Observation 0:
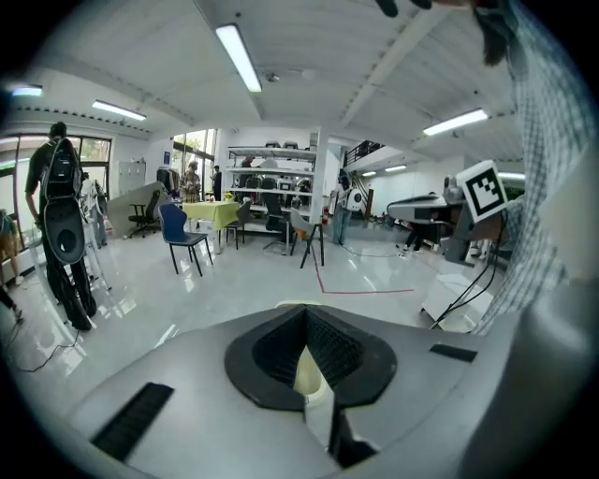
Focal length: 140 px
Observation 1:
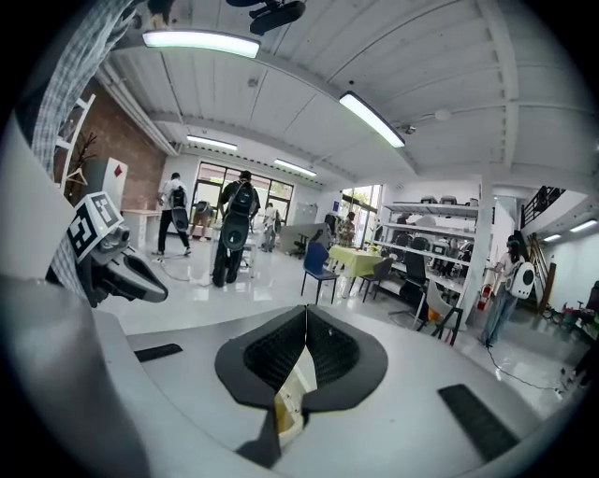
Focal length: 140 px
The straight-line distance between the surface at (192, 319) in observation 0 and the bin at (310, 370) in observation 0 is 3 feet.
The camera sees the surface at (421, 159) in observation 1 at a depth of 7 feet.
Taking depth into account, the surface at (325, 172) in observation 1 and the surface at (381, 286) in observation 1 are 12 feet apart.
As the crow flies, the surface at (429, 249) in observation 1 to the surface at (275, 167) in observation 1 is 16 feet.
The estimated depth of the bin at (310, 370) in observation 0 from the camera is 2 feet.
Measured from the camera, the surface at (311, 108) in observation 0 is 8 feet away.
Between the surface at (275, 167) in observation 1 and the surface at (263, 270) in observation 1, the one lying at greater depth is the surface at (275, 167) in observation 1.
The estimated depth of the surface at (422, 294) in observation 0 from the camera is 5 feet.
